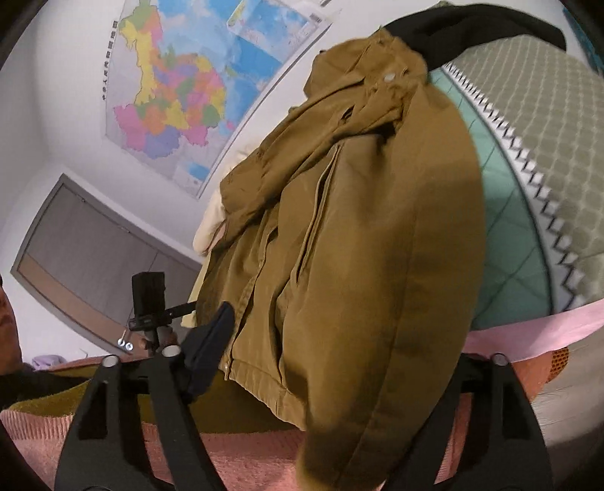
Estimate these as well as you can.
Query: Camera-to-point at (182, 130) range? In inches, please. A rough figure will do. Just the number.
Result: 27
Query: Could you estimate how far the point at (241, 104) is from the camera? In inches, please. A rough figure will do. Just the number.
Result: 23
Query: Find a map. Give the pixel, then the depth in inches.
Result: (177, 87), 21 in
